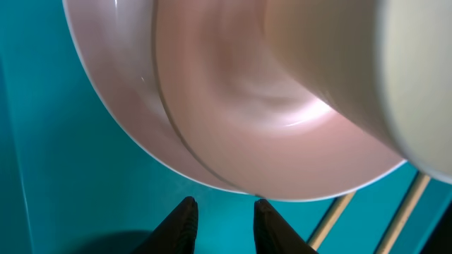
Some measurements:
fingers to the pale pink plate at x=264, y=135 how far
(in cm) about 5.0 cm
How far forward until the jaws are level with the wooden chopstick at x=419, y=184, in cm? about 6.6 cm
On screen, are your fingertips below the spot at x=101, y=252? no
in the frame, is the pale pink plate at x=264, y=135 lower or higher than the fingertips higher
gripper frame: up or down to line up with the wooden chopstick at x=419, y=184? down
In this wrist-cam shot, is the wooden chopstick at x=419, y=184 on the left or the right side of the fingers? right
